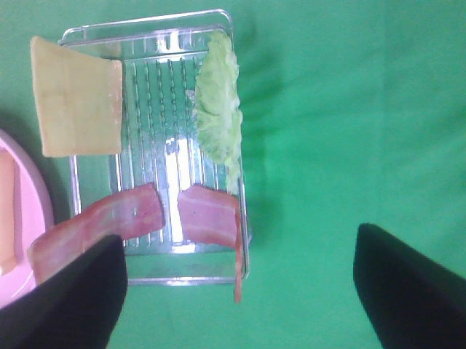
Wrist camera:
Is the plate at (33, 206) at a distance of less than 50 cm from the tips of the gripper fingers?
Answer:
Yes
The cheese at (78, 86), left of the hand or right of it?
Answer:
left
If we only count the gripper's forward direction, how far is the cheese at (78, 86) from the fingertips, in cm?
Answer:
18.2
